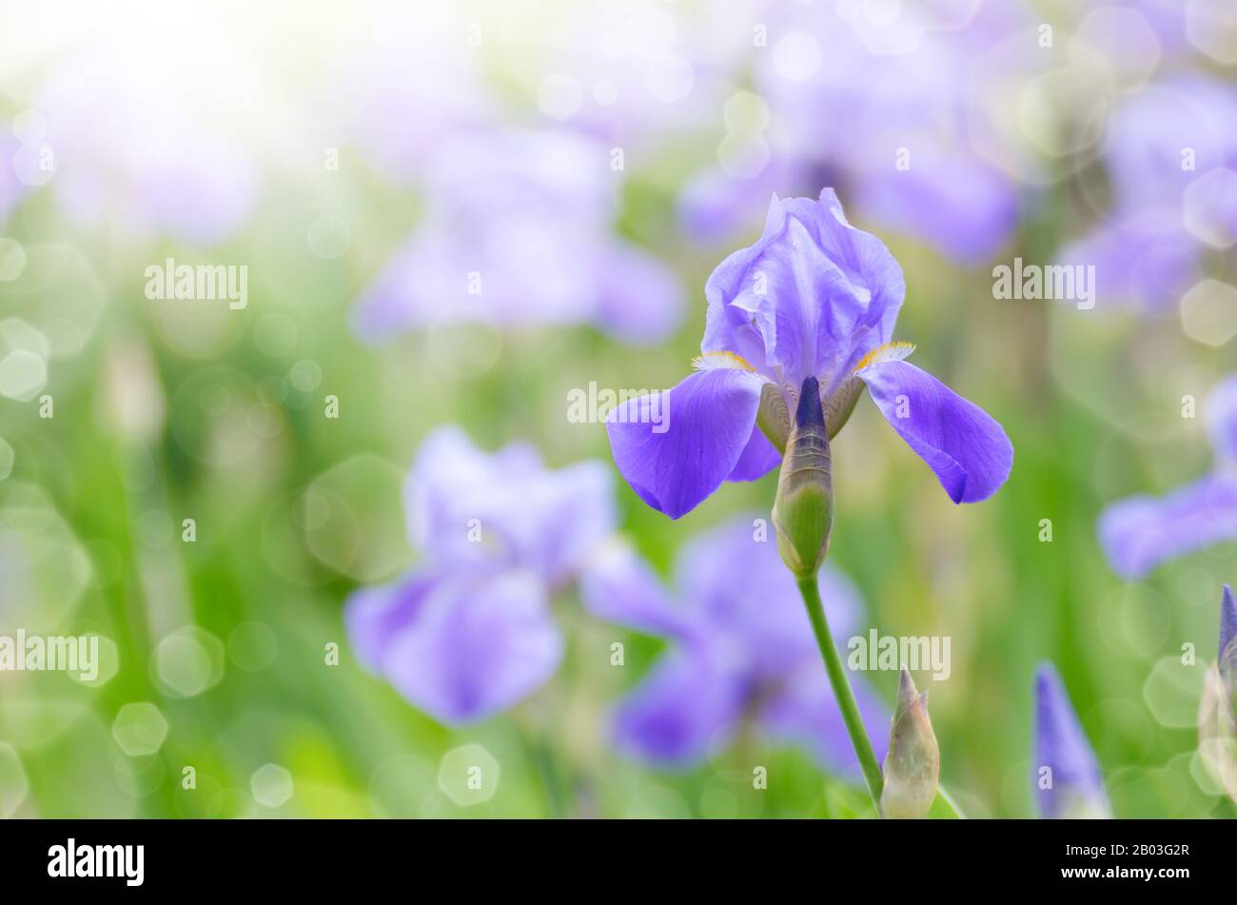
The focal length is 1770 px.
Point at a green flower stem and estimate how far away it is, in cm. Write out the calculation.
Pixel: (842, 691)
Endpoints: (803, 578), (879, 810)
Size in pixels = √((879 - 803)² + (810 - 578)²) = 244 px
True size ≈ 6.3 cm
Depth = focal length × true size / size in pixels = 1770 × 6.3 / 244 = 45.7 cm
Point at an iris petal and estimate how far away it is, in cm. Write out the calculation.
Pixel: (475, 647)
Endpoints: (394, 685), (549, 612)
Size in pixels = √((549 - 394)² + (685 - 612)²) = 171 px
True size ≈ 7.0 cm
Depth = focal length × true size / size in pixels = 1770 × 7.0 / 171 = 72.5 cm
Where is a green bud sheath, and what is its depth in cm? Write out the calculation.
Pixel: (805, 488)
Endpoints: (800, 575), (811, 377)
Size in pixels = √((811 - 800)² + (575 - 377)²) = 198 px
True size ≈ 5.2 cm
Depth = focal length × true size / size in pixels = 1770 × 5.2 / 198 = 46.5 cm
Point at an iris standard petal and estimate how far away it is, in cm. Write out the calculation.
Pixel: (805, 293)
Endpoints: (701, 343), (890, 253)
Size in pixels = √((890 - 701)² + (343 - 253)²) = 209 px
True size ≈ 5.7 cm
Depth = focal length × true size / size in pixels = 1770 × 5.7 / 209 = 48.3 cm
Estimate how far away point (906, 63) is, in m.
0.931
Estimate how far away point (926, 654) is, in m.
0.805
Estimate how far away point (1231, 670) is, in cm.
47.8
